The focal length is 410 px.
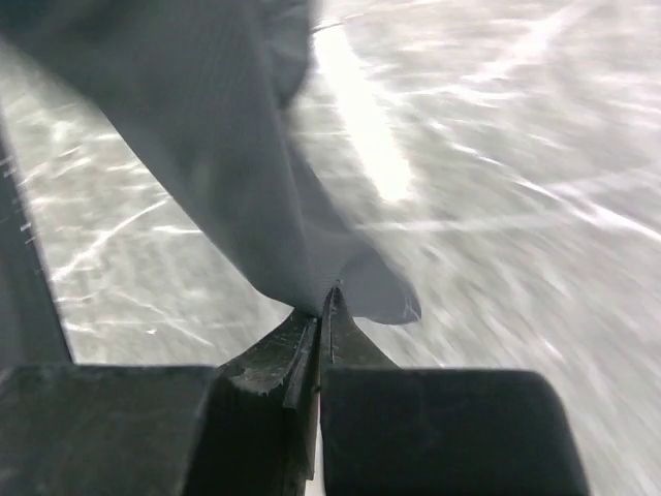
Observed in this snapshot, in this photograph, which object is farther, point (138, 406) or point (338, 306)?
point (338, 306)

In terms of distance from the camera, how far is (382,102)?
320mm

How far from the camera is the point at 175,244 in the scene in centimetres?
33.2

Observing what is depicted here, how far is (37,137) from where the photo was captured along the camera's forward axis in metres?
0.356

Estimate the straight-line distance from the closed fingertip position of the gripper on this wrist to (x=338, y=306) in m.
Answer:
0.030

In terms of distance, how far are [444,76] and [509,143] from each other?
0.237 feet

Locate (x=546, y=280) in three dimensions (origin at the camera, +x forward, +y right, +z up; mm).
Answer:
(295, 152, -25)

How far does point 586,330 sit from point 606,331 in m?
0.014

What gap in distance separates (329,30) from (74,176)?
0.250 m

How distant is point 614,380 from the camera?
0.285 m

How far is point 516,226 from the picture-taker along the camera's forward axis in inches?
11.84

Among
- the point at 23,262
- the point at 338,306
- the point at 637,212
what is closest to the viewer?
the point at 338,306

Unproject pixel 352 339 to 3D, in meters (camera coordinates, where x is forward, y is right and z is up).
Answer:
(0.094, 0.003, -0.022)

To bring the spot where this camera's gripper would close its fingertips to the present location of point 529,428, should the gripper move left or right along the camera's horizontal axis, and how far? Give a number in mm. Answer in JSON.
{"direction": "right", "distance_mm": 20}

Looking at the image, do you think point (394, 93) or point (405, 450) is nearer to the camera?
point (405, 450)

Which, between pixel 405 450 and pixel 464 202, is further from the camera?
pixel 464 202

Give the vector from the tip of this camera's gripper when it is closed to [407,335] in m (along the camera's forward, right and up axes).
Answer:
(0.155, 0.057, -0.048)

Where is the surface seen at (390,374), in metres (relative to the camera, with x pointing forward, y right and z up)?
(0.034, 0.004, -0.011)

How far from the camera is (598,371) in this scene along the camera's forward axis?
28.6 cm

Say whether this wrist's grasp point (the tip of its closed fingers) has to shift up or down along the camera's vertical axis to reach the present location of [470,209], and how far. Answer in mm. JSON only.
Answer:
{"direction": "up", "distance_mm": 46}

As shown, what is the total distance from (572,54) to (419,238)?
0.182 m

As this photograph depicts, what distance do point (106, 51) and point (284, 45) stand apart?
0.153 meters

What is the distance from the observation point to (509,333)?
0.970 feet

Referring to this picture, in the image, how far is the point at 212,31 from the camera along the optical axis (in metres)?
0.331

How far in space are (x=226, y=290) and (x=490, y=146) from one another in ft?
0.765

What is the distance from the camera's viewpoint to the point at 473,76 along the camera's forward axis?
31.3 centimetres

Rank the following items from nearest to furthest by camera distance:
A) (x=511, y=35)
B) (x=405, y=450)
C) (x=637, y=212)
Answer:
(x=405, y=450) < (x=637, y=212) < (x=511, y=35)
